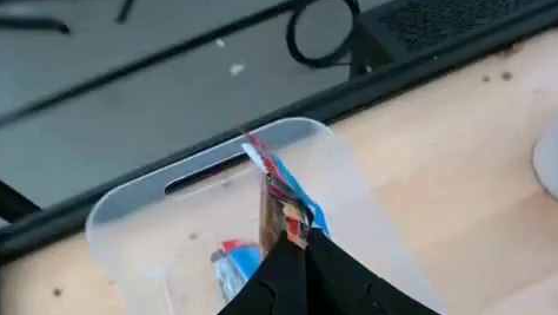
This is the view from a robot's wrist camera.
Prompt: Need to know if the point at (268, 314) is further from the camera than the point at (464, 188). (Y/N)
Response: N

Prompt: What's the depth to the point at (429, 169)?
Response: 282 millimetres

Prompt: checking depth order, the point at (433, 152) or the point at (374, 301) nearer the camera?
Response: The point at (374, 301)

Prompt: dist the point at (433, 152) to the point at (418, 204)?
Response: 45 millimetres

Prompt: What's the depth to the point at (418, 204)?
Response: 270 millimetres

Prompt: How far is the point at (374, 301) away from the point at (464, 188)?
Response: 236 millimetres

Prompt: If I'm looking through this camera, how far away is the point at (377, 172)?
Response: 285 millimetres

